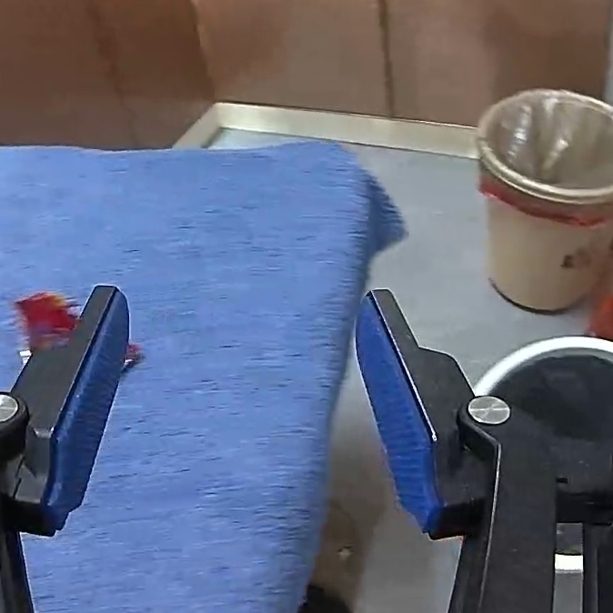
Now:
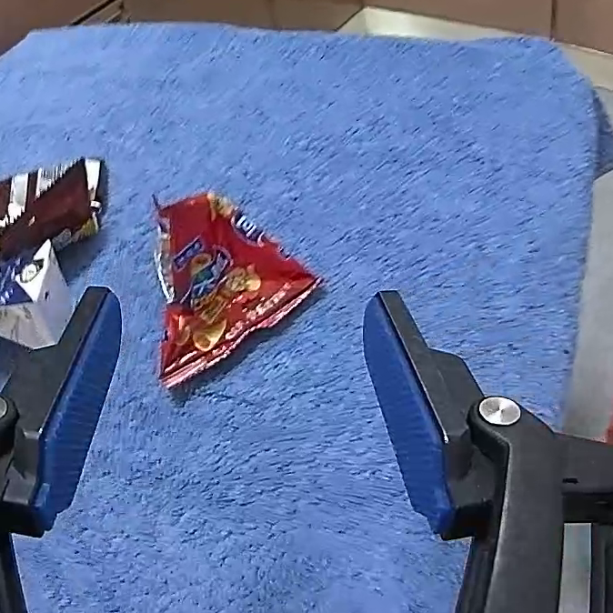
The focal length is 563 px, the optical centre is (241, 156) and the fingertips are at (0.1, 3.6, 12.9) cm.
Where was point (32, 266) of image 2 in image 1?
out of view
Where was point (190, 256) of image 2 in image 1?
[41, 337]
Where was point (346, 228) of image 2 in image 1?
[161, 311]
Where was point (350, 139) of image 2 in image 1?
[163, 240]
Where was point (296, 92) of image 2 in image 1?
[124, 202]
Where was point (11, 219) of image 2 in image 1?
out of view
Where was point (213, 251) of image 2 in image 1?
[57, 333]
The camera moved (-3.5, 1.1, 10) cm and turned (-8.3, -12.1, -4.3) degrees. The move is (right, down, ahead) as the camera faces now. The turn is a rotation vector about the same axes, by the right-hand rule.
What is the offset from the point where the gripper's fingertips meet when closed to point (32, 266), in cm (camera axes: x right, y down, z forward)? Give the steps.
Match in image 1: out of view, so can't triangulate
Depth ≈ 24.6 cm
Right of the camera ≈ -9.7 cm
Down from the camera ≈ 5.2 cm
From the fingertips = (right, down, depth) - fingertips = (-9.7, 5.2, 24.6) - (0.1, 3.6, 12.9) = (-9.8, 1.6, 11.7) cm
Between the fingers? no
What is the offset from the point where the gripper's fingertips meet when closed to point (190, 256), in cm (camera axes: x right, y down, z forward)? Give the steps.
Match in image 1: (41, 337)
Lens distortion: too large to triangulate
Depth ≈ 23.1 cm
Right of the camera = (x - centre x) * depth / focal length = (190 - 241) * 23.1 / 563 = -2.1 cm
Down from the camera = (y - centre y) * depth / focal length = (256 - 156) * 23.1 / 563 = 4.1 cm
From the fingertips = (right, down, depth) - fingertips = (-2.1, 4.1, 23.1) - (0.1, 3.6, 12.9) = (-2.2, 0.5, 10.2) cm
Between the fingers? no
